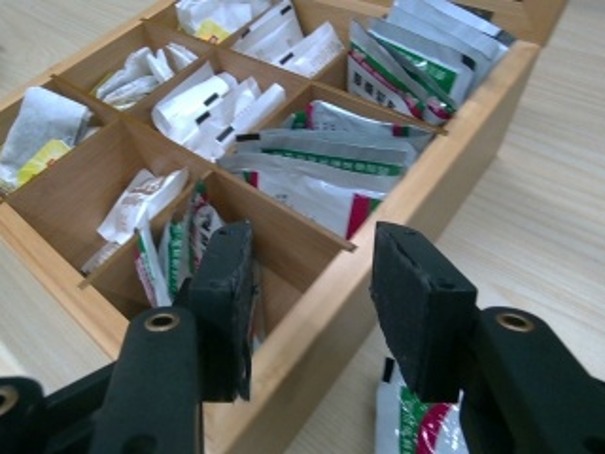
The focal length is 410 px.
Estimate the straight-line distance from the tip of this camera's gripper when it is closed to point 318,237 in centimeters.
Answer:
4.1

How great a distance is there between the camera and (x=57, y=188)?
0.193m

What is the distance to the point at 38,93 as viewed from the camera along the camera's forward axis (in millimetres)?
213

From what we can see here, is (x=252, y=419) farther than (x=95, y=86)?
No

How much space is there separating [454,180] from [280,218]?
84mm

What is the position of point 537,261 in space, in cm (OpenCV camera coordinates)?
(12.2, 1.8, 22.0)

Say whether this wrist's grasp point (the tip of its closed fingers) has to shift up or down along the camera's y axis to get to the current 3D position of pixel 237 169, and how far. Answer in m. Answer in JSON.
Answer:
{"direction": "up", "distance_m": 0.032}

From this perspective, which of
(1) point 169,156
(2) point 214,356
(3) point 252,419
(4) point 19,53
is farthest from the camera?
(4) point 19,53

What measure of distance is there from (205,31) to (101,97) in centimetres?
7.8

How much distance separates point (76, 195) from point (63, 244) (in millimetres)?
28

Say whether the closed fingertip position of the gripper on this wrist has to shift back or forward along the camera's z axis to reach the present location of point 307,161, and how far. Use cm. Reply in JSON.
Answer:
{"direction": "forward", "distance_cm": 5.6}

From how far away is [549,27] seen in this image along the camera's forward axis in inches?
8.05

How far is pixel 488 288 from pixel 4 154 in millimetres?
268

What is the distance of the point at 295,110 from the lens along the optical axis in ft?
0.650

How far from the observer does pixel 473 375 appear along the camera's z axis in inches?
2.76

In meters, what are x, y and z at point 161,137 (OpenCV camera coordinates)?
(-0.067, -0.043, 0.191)

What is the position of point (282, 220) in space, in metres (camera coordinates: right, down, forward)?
(-0.008, -0.003, 0.163)

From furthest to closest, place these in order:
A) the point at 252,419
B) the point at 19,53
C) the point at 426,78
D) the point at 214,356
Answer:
the point at 19,53 → the point at 426,78 → the point at 252,419 → the point at 214,356

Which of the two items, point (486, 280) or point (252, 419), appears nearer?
point (252, 419)

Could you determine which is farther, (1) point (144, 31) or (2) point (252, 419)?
(1) point (144, 31)

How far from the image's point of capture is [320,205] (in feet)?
0.574

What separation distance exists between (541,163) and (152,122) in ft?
0.758

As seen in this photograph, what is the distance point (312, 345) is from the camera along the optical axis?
0.424 ft

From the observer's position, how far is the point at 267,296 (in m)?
0.210

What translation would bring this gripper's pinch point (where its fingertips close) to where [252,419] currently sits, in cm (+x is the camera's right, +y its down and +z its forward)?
(-1.6, 4.8, 0.3)

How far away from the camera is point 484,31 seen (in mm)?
187
